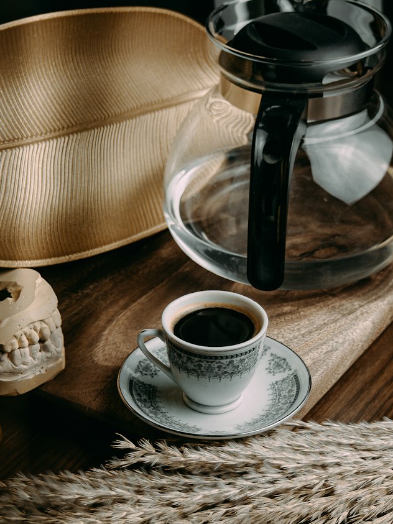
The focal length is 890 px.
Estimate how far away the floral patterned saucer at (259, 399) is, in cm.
65.8
